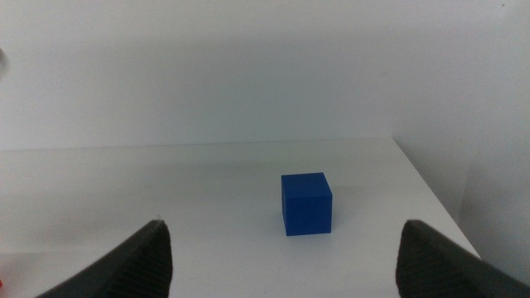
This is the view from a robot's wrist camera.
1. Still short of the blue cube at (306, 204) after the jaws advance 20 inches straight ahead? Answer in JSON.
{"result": false}
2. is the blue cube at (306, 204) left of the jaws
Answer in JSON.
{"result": false}
